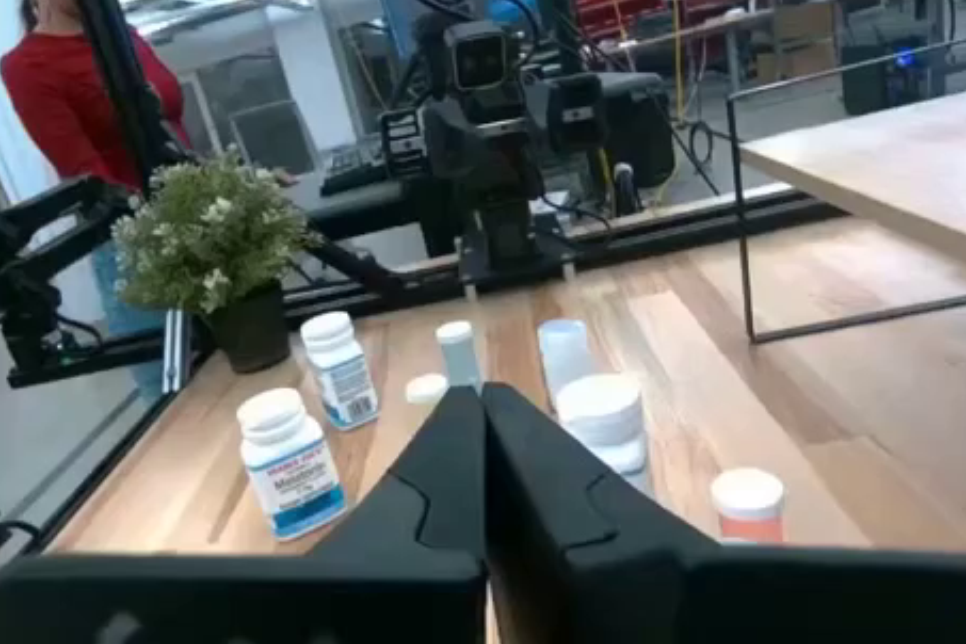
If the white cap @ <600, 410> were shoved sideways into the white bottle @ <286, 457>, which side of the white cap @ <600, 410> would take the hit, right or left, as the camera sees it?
left

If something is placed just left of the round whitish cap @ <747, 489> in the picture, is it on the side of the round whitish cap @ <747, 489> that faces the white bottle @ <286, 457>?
yes

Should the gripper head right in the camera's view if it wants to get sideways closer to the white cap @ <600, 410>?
yes

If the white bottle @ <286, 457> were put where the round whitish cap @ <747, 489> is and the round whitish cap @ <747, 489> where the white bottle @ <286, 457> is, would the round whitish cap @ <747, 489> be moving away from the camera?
yes

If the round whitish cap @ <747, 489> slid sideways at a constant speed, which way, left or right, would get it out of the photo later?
left

